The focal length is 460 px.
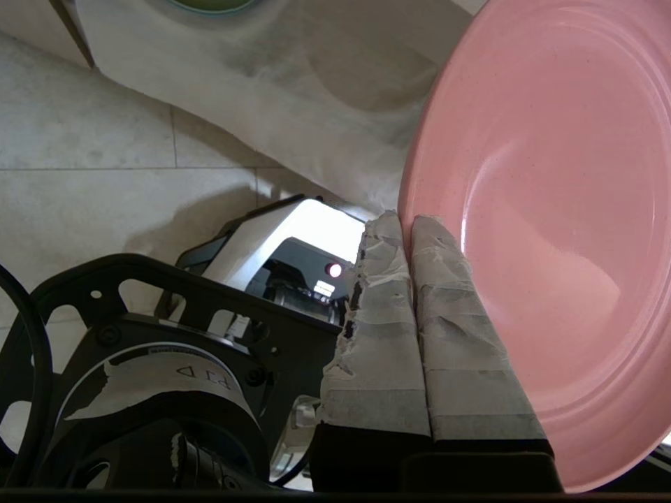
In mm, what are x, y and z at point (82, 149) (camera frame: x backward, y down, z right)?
(-1001, -216, -532)

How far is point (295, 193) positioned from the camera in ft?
3.798

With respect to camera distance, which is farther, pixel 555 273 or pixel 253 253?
pixel 253 253

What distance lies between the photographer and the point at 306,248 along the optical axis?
945mm

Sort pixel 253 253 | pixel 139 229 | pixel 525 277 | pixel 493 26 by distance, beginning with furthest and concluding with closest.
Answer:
1. pixel 139 229
2. pixel 253 253
3. pixel 525 277
4. pixel 493 26

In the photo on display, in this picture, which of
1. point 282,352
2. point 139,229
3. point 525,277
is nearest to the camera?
point 525,277

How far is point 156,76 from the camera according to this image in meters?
0.769

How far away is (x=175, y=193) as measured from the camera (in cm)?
107.1

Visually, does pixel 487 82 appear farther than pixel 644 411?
No

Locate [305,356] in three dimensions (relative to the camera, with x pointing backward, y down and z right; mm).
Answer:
(-286, 66, -18)

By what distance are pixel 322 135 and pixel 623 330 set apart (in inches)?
24.84

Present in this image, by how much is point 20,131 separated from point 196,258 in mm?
443

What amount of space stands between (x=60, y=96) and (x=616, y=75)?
1.073 meters

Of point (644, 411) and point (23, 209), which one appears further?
point (23, 209)

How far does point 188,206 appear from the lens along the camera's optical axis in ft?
3.556

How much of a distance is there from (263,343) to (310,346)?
0.103ft

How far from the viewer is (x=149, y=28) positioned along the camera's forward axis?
616 mm

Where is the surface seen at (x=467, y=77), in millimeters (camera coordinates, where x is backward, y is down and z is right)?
(-151, -58, 45)

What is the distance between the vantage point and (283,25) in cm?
64.8

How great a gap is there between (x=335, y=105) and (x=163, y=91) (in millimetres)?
342

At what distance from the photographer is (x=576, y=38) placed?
17.0 cm

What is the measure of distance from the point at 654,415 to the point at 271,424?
205 mm

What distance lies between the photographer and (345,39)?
0.677 meters
